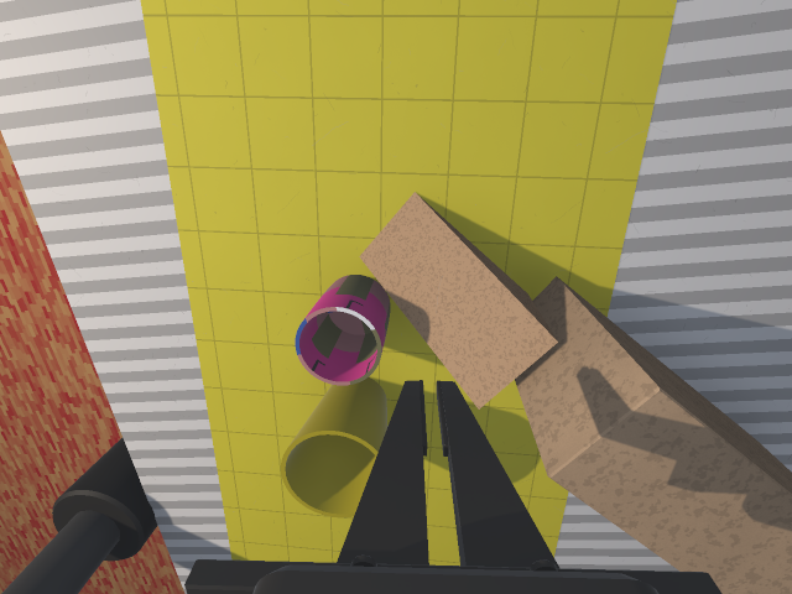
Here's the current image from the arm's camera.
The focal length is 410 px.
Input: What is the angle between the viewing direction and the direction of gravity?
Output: ~21°
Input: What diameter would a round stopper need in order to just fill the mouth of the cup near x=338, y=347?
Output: ~47 mm
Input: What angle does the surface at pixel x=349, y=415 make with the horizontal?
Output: ~83°
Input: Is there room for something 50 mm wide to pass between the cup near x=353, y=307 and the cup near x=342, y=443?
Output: no
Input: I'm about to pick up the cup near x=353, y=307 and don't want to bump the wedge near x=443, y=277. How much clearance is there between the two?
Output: ~5 mm
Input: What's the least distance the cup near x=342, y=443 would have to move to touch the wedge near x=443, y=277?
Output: ~63 mm
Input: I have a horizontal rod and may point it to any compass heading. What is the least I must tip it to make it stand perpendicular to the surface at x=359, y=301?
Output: ~0°
